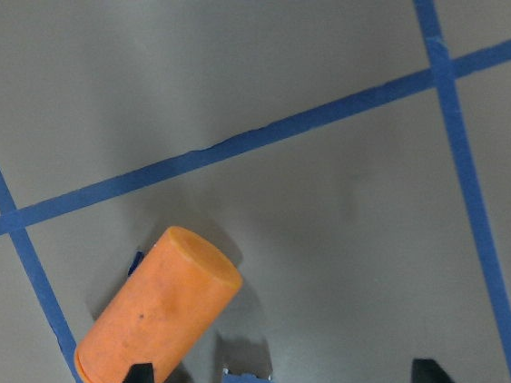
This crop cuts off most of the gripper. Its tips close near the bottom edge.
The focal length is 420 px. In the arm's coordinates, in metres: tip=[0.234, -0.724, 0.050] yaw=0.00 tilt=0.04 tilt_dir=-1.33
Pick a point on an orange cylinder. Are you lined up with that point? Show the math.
Orange cylinder: at (184, 281)
Going straight down, the gripper lands at: (270, 312)
Error right in the image: about -0.038 m
Error up in the image: about 0.029 m
Image right, in the arm's axes = (cos(yaw), sin(yaw)) = (cos(0.00), sin(0.00)) = (1.000, 0.000)
Image up, in the arm's axes = (-sin(yaw), cos(yaw)) = (0.000, 1.000)
Move = error right * image right + error up * image up = -0.038 * (1.000, 0.000) + 0.029 * (0.000, 1.000) = (-0.038, 0.029) m
Target = tip + move = (0.234, -0.724) + (-0.038, 0.029) = (0.196, -0.695) m
Length of the move = sqrt((-0.038)^2 + 0.029^2) = 0.048 m
Lined up (within 0.02 m)? 0.048 >= 0.02, so no
